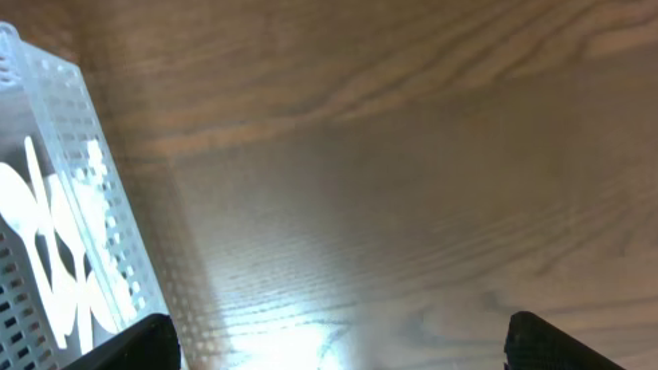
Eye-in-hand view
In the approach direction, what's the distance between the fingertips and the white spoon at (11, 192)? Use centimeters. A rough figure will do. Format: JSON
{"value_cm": 25}
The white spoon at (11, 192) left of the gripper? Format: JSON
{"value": true}
